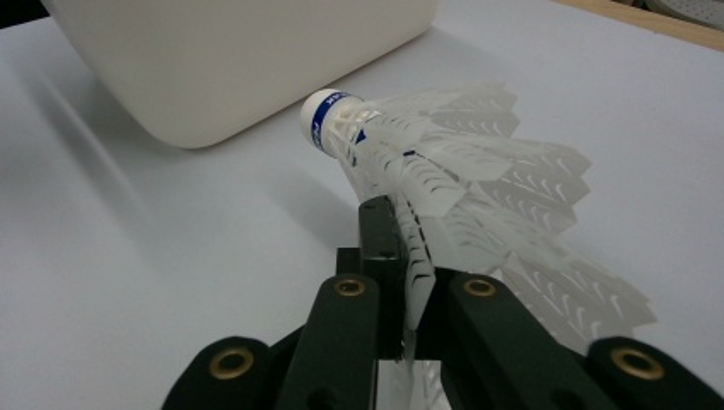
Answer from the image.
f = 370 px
Of the bin seen at (x=239, y=58) and the spot at (x=598, y=110), the one nearer the lens is the bin seen at (x=239, y=58).
Ranking the spot at (x=263, y=58) and the spot at (x=579, y=19) by depth, the farther comes out as the spot at (x=579, y=19).
Looking at the spot at (x=367, y=318) and the spot at (x=424, y=21), the camera sits closer to the spot at (x=367, y=318).
Measured from the camera, the spot at (x=316, y=79) is 9.5 inches away.
Judging by eye, the spot at (x=274, y=388) is 2.2 inches from the camera.
The bin seen at (x=239, y=58) lies at a distance from the spot at (x=316, y=79) of about 2.3 inches.
The straight-line distance between the spot at (x=424, y=21) and the spot at (x=274, y=388) is 11.6 inches.
